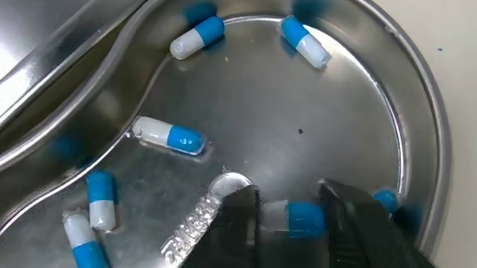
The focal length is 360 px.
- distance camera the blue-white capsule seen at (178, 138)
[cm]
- roughly 11.7 centimetres
